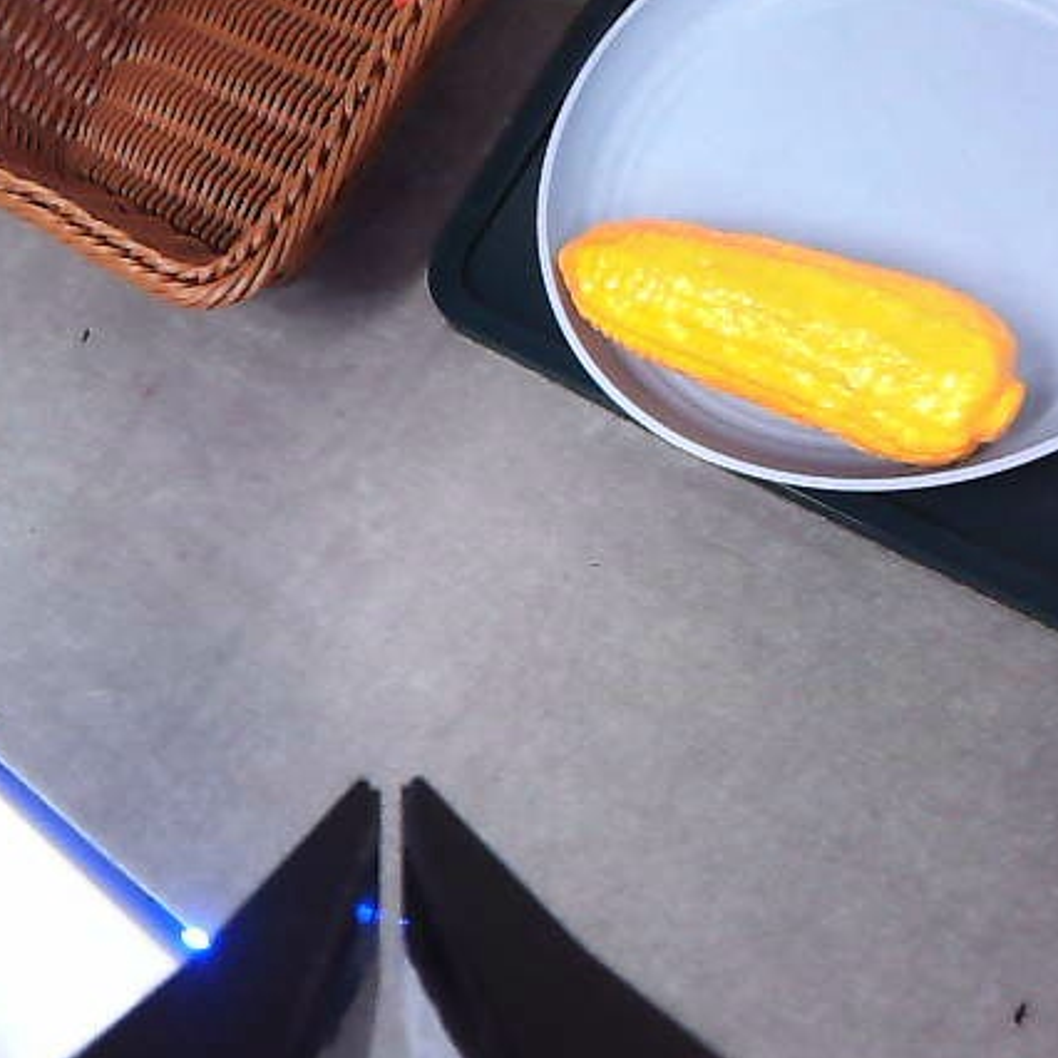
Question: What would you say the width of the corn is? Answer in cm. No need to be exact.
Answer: 5 cm

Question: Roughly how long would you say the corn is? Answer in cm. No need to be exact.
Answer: 14 cm

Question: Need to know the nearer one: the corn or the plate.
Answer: the corn

